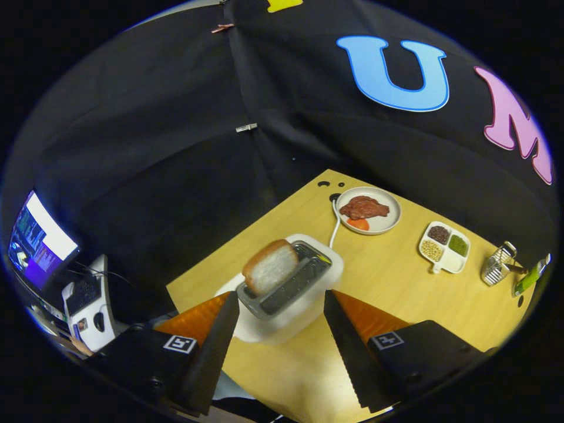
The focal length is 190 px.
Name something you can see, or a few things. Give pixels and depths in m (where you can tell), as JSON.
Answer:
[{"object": "round plate", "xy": [391, 223], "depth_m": 0.499}, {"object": "white divided dish", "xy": [445, 263]}, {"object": "white cord", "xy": [334, 226]}, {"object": "small wire holder", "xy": [497, 264]}, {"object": "toaster", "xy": [292, 281], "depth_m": 0.265}, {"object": "lit monitor", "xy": [39, 240]}]

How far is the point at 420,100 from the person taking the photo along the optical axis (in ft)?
1.104

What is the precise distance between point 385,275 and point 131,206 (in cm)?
86.8

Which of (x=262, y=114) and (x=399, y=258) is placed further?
(x=262, y=114)

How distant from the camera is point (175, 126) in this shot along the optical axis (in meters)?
0.603

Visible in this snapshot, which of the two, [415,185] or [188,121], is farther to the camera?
[188,121]

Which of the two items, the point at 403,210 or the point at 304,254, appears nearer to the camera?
the point at 304,254

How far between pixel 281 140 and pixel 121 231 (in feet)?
2.779

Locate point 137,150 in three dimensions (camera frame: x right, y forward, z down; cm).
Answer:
(-53.1, 52.7, -26.4)

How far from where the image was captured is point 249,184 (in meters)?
0.950

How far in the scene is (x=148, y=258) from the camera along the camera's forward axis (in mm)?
670

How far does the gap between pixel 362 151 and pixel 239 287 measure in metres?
0.651

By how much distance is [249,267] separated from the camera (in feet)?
0.824

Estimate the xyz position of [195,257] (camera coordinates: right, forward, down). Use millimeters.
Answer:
(-419, 840, 252)

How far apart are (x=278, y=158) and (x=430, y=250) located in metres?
0.818

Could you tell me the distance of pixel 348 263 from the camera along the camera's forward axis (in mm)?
441

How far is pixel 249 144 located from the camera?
87.5cm

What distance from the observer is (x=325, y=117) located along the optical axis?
0.649 meters
